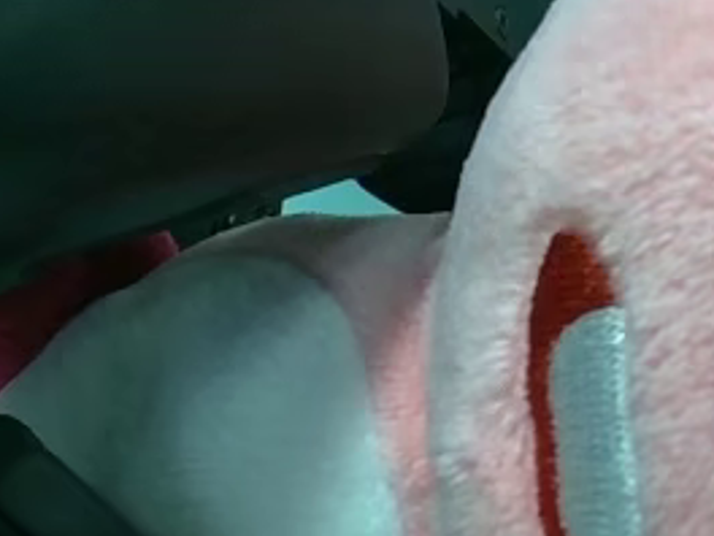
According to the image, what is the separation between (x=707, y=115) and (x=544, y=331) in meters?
0.018

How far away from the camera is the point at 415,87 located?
8.9 cm

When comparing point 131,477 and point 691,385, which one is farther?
point 131,477

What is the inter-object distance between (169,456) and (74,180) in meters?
0.031

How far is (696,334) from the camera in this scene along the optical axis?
0.068 meters

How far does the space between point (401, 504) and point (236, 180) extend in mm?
28

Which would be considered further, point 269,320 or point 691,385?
point 269,320

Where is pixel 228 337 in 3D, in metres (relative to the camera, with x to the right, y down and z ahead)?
(-0.011, 0.006, 0.093)

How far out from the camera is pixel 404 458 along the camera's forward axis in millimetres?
84

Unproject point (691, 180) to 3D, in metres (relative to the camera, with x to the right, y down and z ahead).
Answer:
(0.022, -0.006, 0.069)

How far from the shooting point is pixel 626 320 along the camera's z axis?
7.1 cm

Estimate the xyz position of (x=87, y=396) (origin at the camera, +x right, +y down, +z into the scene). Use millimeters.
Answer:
(-24, 12, 99)

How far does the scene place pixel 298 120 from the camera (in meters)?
0.081

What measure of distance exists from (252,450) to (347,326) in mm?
13

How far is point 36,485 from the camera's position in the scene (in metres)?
0.084

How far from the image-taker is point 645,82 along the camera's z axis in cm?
7.1

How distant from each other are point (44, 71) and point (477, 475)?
3.9cm

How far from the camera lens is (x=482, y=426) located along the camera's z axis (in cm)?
7.7

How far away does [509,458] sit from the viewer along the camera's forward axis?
2.97 inches

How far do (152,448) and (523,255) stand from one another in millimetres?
38
